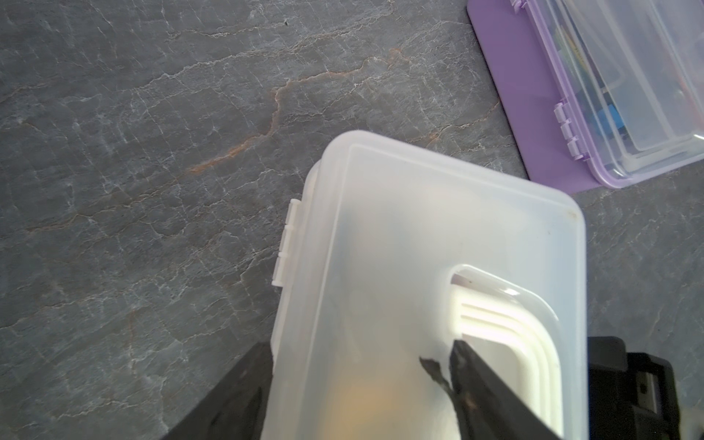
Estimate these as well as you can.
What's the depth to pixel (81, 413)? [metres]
0.17 m
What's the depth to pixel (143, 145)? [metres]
0.21 m
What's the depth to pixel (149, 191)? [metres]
0.20 m
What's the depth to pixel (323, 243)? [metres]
0.10 m
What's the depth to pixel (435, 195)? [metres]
0.11 m
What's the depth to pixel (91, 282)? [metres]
0.18 m
